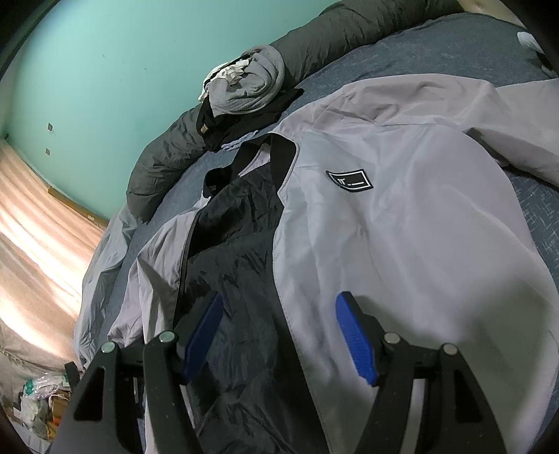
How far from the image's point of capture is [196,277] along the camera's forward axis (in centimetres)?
27.5

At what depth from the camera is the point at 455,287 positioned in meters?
0.10

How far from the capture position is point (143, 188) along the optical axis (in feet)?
2.68

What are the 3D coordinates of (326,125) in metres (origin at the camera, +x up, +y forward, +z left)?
(0.169, 0.281, -0.067)

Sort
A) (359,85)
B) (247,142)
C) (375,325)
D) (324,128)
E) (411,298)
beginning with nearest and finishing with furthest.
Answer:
1. (375,325)
2. (411,298)
3. (359,85)
4. (324,128)
5. (247,142)

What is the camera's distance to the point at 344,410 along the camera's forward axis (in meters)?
0.09

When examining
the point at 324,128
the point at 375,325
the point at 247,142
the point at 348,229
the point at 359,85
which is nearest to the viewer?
the point at 375,325

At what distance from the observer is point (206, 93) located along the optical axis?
2.097 ft

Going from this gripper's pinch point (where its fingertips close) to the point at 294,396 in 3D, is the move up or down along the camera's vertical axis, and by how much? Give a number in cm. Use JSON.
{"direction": "down", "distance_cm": 5.3}

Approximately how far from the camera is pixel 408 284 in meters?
0.12

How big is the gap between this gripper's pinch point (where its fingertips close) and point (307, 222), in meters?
0.06

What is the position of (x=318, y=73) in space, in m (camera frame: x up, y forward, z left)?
(0.518, 0.511, -0.117)

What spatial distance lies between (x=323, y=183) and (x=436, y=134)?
0.369 ft

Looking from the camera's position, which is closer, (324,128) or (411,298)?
(411,298)

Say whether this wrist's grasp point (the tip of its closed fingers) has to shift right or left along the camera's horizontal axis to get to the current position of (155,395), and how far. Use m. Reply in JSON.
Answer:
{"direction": "left", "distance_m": 0.038}

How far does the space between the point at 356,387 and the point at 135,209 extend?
1088 millimetres

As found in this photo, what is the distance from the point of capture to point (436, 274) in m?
0.11

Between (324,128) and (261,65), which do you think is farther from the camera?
(261,65)

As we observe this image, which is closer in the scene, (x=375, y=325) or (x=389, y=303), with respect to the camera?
(x=375, y=325)

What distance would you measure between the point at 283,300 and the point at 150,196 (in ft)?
3.14

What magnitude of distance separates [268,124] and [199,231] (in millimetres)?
358

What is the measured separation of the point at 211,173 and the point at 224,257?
22.5 cm

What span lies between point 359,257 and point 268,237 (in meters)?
0.12

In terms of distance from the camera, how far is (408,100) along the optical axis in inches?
7.46

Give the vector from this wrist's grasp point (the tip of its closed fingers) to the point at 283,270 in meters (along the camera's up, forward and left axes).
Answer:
(0.018, 0.006, 0.000)

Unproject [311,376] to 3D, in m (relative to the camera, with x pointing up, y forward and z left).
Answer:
(-0.078, 0.104, -0.017)

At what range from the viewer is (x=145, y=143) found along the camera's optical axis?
1.01m
